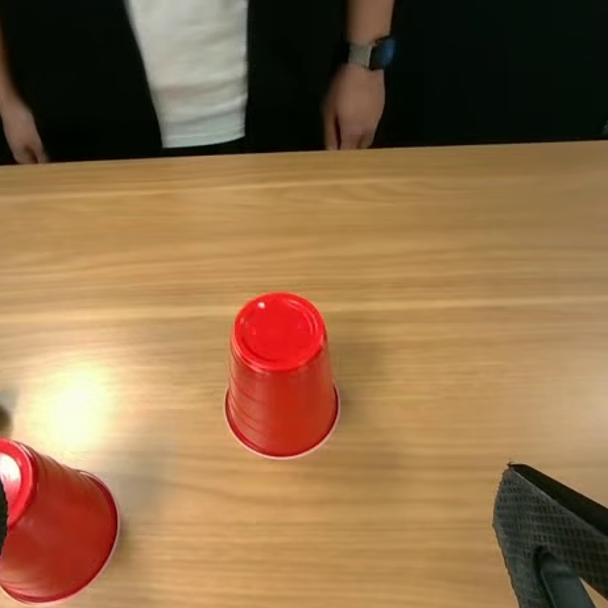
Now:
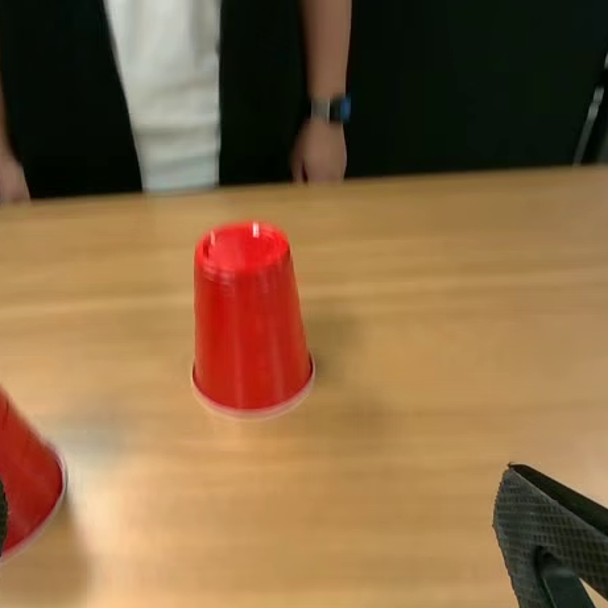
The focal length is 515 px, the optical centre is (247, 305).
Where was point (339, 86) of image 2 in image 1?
[383, 30]
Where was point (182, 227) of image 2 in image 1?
[208, 208]
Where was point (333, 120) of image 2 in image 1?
[372, 68]
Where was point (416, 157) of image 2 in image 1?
[459, 75]
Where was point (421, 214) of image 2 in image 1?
[458, 203]
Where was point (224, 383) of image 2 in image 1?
[256, 434]
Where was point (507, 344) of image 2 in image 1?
[525, 387]
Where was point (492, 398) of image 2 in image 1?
[503, 451]
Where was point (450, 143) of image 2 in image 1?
[500, 59]
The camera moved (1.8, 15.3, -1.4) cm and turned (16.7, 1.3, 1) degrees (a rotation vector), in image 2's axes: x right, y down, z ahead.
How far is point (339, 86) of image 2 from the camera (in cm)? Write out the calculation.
Match in image 1: (383, 30)
Lens distortion: small
Corrected for the turn = (383, 30) rotated by (-16.7, -1.3, -1) degrees = (354, 200)
Shift in y = 200 − 86 = 114 px
Pixels from centre = 200 − 305 = -105 px
Depth = (focal length × move down − pixels from centre × move ahead) / shift = (515 × 15.3 − (-105) × (-1.4)) / 114 = (7879.5 − 147) / 114 = 7732.5 / 114 = 67.8 cm
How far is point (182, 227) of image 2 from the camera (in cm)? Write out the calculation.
Match in image 1: (208, 208)
Lens distortion: small
Corrected for the turn = (208, 208) rotated by (-16.7, -1.3, -1) degrees = (196, 360)
Shift in y = 360 − 227 = 133 px
Pixels from centre = 360 − 305 = 55 px
Depth = (focal length × move down − pixels from centre × move ahead) / shift = (515 × 15.3 − 55 × (-1.4)) / 133 = (7879.5 − (-77)) / 133 = 7956.5 / 133 = 59.8 cm
